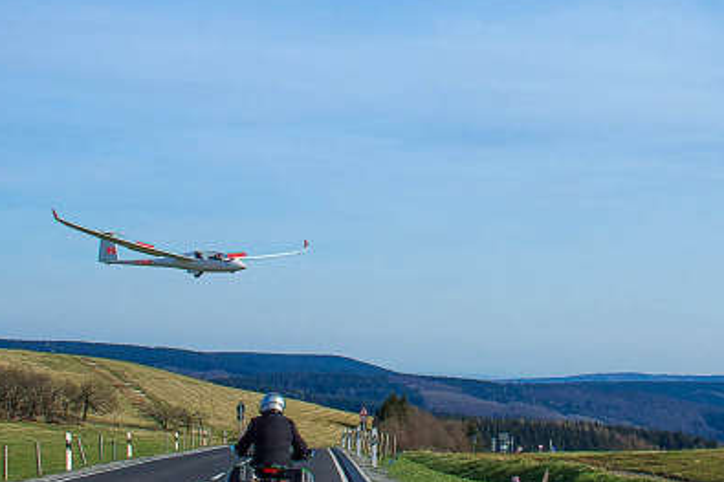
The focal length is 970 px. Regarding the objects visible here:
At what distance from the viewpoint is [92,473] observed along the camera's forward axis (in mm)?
27400

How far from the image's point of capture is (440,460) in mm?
49047

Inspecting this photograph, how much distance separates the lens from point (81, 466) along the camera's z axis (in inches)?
1274

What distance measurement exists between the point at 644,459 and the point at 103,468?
24227mm

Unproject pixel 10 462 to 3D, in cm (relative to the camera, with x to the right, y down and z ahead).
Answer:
(-1330, 839, 3646)

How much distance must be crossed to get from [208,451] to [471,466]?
15.8 metres

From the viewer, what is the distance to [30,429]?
6993 centimetres

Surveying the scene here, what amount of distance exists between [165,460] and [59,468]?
612cm

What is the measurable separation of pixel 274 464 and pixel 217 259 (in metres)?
25.7

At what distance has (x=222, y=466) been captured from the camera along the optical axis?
1315 inches

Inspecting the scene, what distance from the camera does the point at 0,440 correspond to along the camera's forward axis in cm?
5463

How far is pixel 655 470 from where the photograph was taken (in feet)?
116

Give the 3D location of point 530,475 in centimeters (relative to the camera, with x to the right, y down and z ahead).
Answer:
(619, 862, 3533)

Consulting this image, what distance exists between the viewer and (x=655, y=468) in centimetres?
3596

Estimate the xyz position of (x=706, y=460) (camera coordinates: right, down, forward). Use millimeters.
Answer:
(13948, 8907, 38907)

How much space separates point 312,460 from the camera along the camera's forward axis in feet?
133

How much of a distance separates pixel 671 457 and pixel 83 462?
26.1m
